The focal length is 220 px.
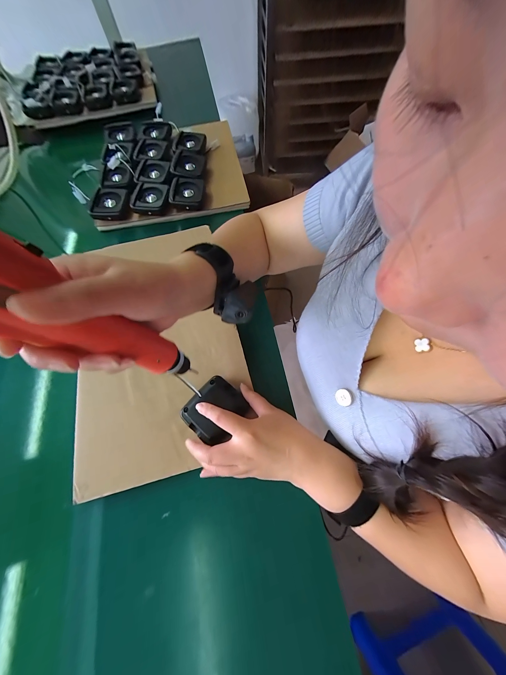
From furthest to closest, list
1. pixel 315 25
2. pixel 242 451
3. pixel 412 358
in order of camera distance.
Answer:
1. pixel 315 25
2. pixel 242 451
3. pixel 412 358

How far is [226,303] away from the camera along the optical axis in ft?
0.731

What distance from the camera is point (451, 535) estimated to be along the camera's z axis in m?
0.205

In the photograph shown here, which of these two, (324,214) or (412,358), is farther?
(324,214)

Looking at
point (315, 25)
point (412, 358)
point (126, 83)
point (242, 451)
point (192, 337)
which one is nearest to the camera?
point (412, 358)

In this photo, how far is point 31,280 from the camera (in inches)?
4.13

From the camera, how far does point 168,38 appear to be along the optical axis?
749 mm

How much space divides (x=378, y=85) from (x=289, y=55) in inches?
22.06

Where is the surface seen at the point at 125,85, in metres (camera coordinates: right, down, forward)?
(-0.339, -0.671, 0.584)

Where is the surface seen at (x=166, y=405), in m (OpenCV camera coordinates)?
(-0.117, 0.093, 0.297)

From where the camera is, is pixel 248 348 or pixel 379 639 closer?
pixel 248 348

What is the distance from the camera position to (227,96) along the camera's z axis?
55.44 inches

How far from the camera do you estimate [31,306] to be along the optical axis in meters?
0.099

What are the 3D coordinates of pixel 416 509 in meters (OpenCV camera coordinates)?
(0.152, 0.159, 0.204)

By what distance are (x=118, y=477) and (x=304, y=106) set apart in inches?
67.24

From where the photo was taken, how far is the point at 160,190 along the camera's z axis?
43.3cm

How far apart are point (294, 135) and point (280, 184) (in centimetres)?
69.6

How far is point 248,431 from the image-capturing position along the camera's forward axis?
9.39 inches

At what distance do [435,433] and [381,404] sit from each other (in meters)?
0.041

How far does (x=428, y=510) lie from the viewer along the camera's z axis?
204 mm

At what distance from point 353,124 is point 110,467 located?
1.555 metres

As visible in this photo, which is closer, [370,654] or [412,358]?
[412,358]

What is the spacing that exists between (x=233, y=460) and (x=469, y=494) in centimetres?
19.1
